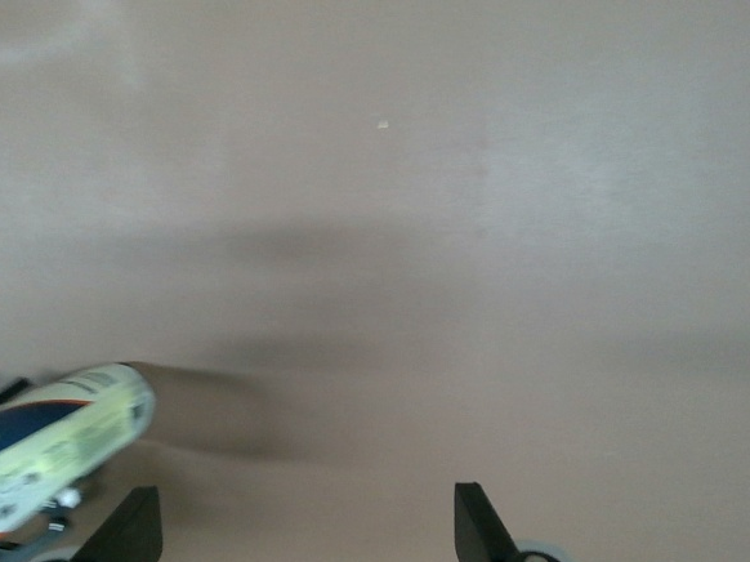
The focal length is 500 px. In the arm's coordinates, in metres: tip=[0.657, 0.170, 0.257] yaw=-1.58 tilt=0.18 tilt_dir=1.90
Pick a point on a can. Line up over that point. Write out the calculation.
Can: pixel (41, 445)
Spot straight below the gripper: (376, 329)
Gap right in the image ≈ -0.208 m
Gap up in the image ≈ -0.053 m
Image right, in the arm's axes = (cos(yaw), sin(yaw)) = (cos(-1.58), sin(-1.58)) = (-0.009, -1.000)
Image up, in the arm's axes = (-sin(yaw), cos(yaw)) = (1.000, -0.009)
Move = gap right × image right + gap up × image up = -0.208 × (-0.009, -1.000) + (-0.053) × (1.000, -0.009) = (-0.051, 0.208) m
New position = tip + move = (0.657, 0.170) + (-0.051, 0.208) = (0.606, 0.378) m
Distance to move = √((-0.051)² + 0.208²) = 0.214 m
Lined up before the move (within 0.02 m)? 0.214 ≥ 0.02, so no
